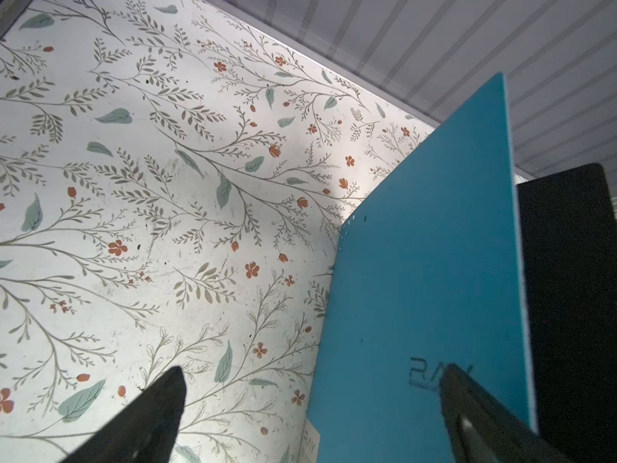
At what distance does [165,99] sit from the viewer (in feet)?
1.008

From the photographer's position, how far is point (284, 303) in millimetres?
296

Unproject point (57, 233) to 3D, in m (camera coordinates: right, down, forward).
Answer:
(-0.224, 0.001, 0.236)

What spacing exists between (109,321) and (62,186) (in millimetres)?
127

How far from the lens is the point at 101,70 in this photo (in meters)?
0.289

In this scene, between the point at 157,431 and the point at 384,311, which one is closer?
the point at 157,431

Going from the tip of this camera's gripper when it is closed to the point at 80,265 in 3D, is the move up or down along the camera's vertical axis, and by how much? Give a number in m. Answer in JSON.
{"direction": "up", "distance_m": 0.022}

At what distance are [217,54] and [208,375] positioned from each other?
1.205 ft

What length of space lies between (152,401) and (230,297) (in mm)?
203

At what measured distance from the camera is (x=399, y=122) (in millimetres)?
463

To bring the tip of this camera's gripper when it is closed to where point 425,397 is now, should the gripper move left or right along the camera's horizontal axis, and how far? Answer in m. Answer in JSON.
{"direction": "right", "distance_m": 0.057}

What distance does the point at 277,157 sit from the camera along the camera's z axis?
0.345 meters

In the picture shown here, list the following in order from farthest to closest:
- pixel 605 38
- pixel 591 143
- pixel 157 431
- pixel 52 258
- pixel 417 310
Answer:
pixel 591 143
pixel 605 38
pixel 52 258
pixel 417 310
pixel 157 431

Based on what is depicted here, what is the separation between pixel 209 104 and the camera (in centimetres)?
32.8

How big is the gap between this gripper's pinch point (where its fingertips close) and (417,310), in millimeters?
86

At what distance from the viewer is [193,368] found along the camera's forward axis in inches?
9.71

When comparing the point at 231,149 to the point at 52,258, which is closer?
the point at 52,258

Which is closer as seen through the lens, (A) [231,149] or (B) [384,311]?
(B) [384,311]

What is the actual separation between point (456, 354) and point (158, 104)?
0.358 m

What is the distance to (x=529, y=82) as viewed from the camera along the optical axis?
1.444 ft

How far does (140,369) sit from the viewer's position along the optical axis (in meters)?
0.232

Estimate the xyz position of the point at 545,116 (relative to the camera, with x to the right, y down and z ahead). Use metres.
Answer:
(0.455, -0.207, 0.490)

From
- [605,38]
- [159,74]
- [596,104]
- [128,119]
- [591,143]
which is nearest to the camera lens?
[128,119]

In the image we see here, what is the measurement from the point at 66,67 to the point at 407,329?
39.9 cm

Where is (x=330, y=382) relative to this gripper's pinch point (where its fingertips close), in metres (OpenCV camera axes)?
(0.020, 0.080, 0.147)

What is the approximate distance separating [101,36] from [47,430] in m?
0.365

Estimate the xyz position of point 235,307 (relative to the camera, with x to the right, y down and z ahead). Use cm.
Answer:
(-7.6, 7.5, 27.6)
